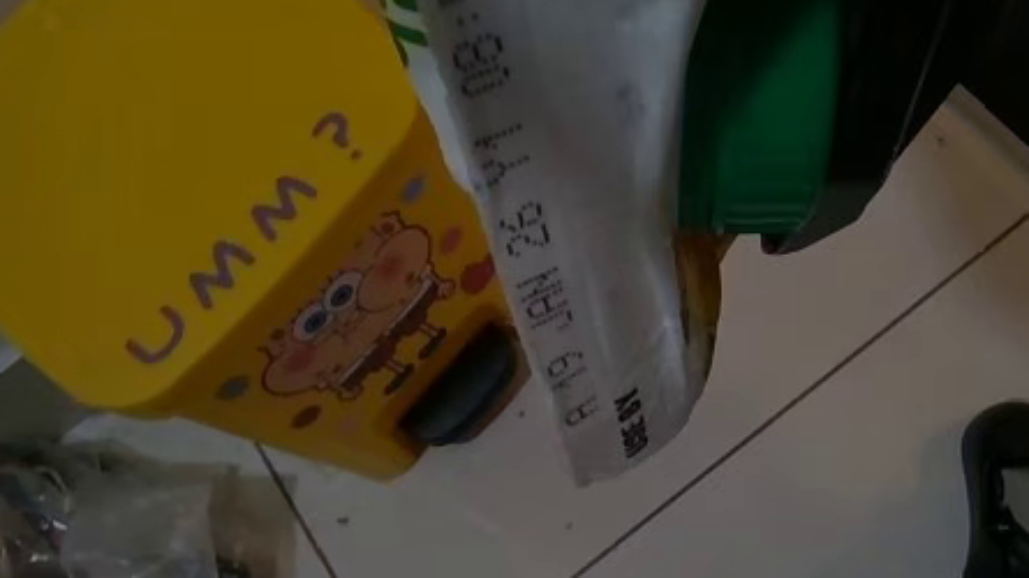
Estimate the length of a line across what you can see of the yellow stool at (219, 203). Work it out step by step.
Actual size ≈ 29.1 cm
Edges: (13, 16), (426, 390)
Size in pixels = √((426 − 13)² + (390 − 16)²) = 557 px
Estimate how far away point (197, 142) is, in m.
0.414
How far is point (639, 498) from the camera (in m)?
0.650
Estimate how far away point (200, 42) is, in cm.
42.8
